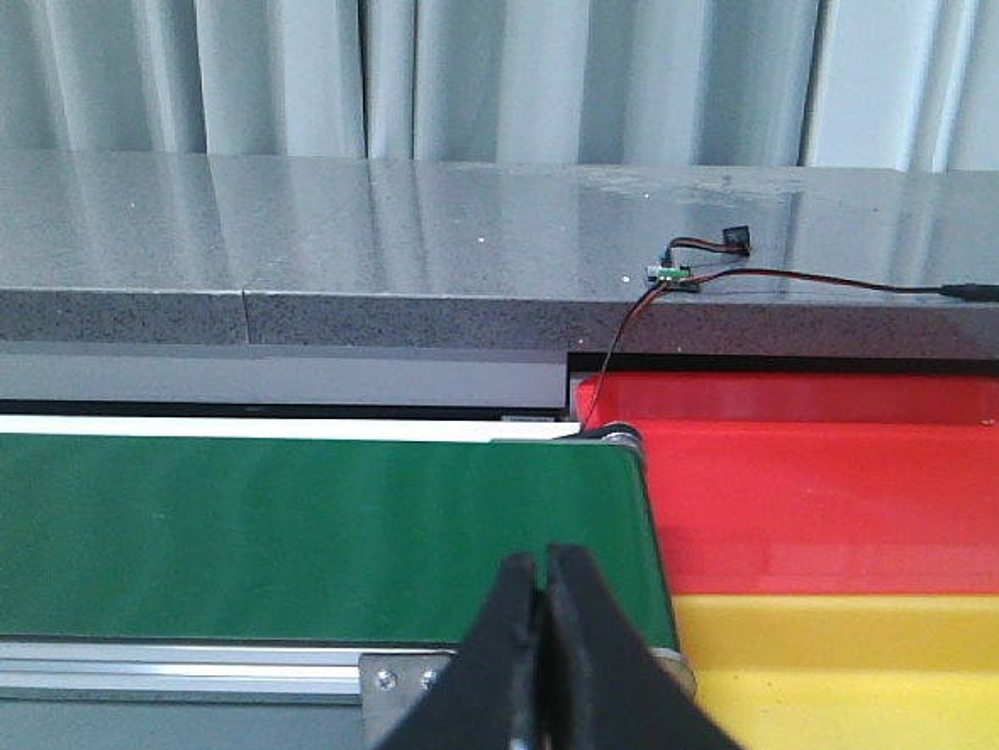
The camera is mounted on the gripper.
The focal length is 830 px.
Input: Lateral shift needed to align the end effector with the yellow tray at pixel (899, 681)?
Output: right by 6.0 in
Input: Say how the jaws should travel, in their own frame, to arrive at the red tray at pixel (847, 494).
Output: right by 7.3 in, then down by 6.8 in, then forward by 14.4 in
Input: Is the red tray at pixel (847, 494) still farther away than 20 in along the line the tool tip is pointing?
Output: no
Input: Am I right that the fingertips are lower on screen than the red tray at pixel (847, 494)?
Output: yes
